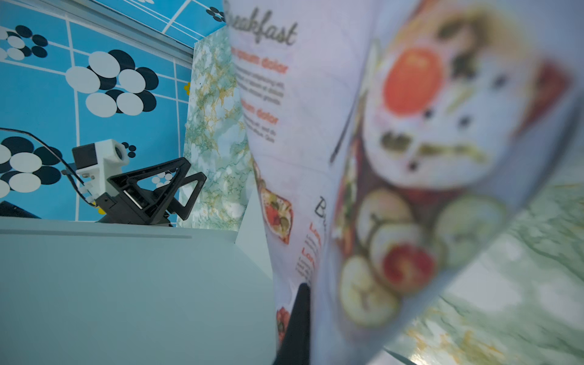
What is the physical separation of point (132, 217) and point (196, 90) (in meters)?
0.305

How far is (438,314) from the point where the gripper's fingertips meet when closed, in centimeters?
11.1

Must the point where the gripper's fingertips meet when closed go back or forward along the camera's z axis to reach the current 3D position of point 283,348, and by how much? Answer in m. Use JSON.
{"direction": "back", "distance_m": 0.035}

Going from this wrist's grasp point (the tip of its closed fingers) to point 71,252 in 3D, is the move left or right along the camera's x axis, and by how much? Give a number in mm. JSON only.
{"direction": "left", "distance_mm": 185}

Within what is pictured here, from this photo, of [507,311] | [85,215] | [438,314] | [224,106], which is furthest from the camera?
[85,215]

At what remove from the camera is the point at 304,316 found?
0.235 ft

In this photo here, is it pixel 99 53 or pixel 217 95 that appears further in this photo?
pixel 99 53

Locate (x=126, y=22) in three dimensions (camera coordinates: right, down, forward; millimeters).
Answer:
(-373, -305, 428)

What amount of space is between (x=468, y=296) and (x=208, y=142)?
0.408 metres

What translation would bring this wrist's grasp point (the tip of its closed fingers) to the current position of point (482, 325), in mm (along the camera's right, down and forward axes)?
(111, 35, 32)

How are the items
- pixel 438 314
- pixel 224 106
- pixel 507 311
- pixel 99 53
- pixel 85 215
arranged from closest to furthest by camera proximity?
pixel 507 311, pixel 438 314, pixel 224 106, pixel 99 53, pixel 85 215

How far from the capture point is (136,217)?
9.33 inches

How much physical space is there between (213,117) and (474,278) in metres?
0.409

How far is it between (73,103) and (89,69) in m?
0.073

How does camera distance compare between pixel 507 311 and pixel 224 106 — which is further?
pixel 224 106

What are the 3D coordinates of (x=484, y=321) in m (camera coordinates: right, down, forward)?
(0.112, 0.083, 0.126)

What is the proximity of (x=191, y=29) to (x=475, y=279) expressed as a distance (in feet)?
1.835

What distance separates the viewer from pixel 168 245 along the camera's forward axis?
22.1 centimetres

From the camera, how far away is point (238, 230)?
309mm

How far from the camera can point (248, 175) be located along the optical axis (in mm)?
296

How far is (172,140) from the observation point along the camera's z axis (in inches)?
21.79

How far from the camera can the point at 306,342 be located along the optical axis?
6.2 cm

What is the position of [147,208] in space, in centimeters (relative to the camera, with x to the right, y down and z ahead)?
(-18.9, 3.4, 24.7)

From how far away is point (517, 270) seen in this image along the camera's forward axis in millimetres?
118

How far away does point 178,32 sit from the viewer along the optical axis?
1.429 feet

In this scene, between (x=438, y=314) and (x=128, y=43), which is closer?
(x=438, y=314)
